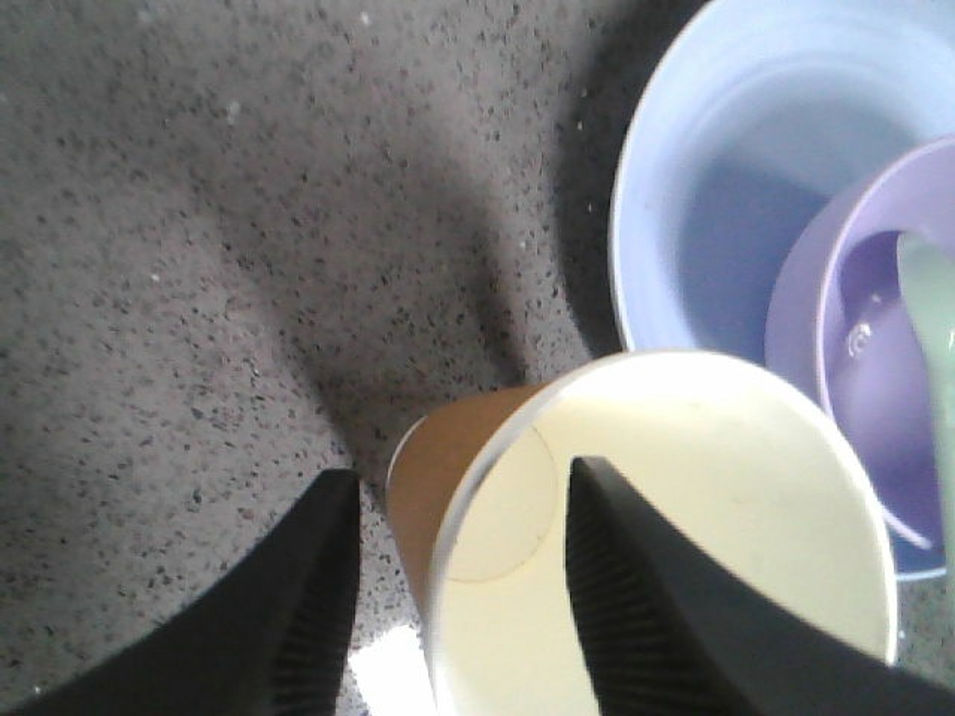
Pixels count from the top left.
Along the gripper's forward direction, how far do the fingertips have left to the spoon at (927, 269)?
168 millimeters
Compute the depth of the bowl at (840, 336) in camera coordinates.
276 millimeters
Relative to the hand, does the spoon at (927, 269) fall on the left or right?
right
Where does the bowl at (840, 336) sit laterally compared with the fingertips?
right by 142 millimeters
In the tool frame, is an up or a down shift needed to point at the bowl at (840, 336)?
down
